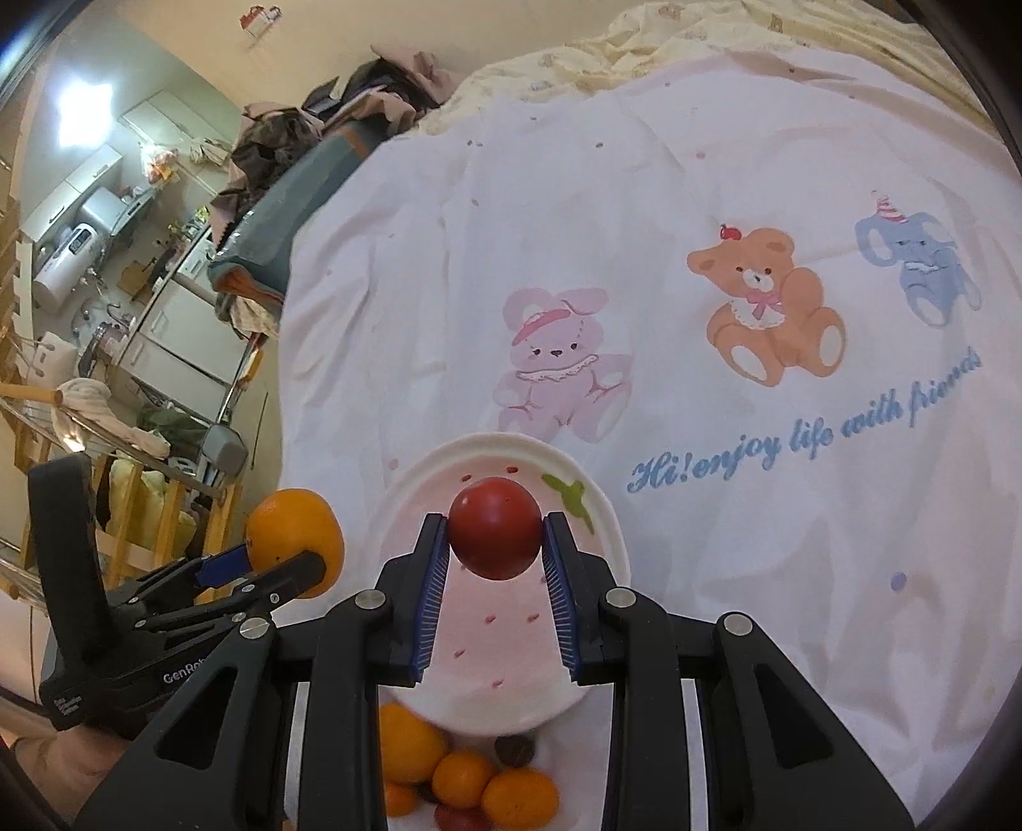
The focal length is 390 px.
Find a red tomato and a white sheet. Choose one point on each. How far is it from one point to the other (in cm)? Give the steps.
Red tomato: at (495, 520), depth: about 11.7 cm
White sheet: at (697, 151), depth: about 29.2 cm
Offset in the image plane: about 37.4 cm
Depth offset = 29.2 - 11.7 = 17.5 cm
Distance = sqrt(offset in the image plane^2 + depth offset^2) = sqrt(37.4^2 + 17.5^2) = 41.3 cm
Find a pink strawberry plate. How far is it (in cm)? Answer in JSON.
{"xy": [495, 676], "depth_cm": 21.5}
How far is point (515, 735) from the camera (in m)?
0.18
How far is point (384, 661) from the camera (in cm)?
6.1
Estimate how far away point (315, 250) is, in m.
0.46
